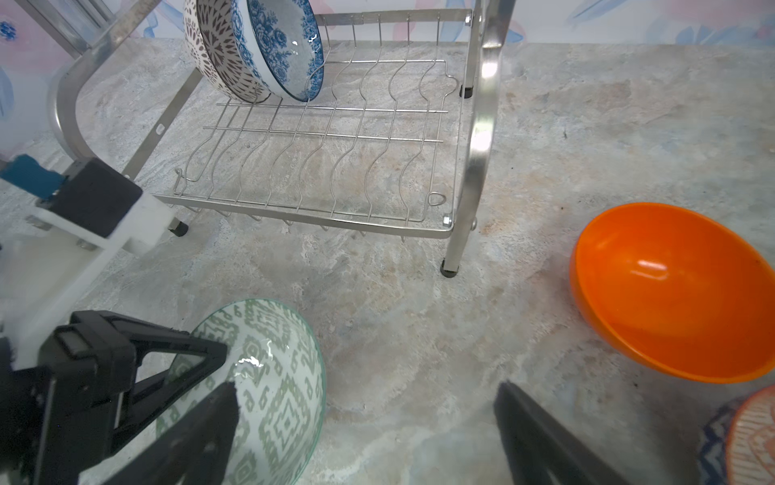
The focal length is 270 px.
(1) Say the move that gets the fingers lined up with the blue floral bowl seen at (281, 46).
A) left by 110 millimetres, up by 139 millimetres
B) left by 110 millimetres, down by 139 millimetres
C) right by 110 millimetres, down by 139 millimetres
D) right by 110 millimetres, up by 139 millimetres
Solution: A
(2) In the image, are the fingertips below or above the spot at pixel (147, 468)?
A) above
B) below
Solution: A
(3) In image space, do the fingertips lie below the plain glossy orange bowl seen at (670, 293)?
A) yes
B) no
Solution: A
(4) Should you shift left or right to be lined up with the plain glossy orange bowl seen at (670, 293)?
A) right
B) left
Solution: A
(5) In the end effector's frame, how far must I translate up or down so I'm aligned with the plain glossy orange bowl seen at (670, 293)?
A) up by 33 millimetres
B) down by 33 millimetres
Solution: B
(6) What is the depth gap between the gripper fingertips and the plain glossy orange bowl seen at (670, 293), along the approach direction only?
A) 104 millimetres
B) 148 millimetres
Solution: A
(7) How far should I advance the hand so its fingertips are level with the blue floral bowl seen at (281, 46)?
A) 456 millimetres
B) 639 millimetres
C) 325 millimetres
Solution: C
